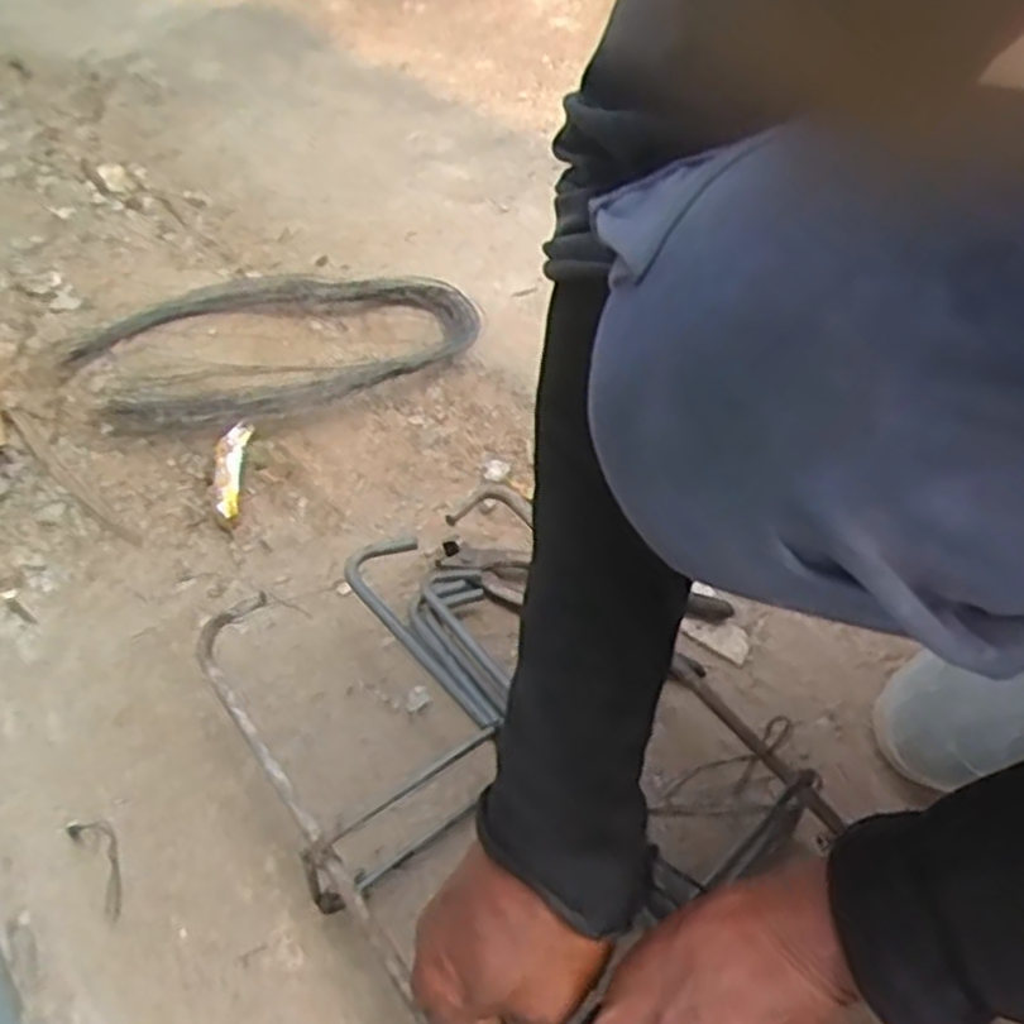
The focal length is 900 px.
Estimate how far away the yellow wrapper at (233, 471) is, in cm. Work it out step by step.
Opposite edges: (240, 423), (223, 520)
Physical size ~ 8.2 cm
Size in the image = sqrt((240 - 223)**2 + (520 - 423)**2) = 98 px
Depth = focal length * physical size / size in the image = 900 * 8.2 / 98 = 75.3 cm
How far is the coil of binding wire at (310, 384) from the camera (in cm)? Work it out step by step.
Opposite edges: (62, 366), (458, 289)
Physical size ~ 41.6 cm
Size in the image = sqrt((458 - 62)**2 + (366 - 289)**2) = 403 px
Depth = focal length * physical size / size in the image = 900 * 41.6 / 403 = 92.9 cm
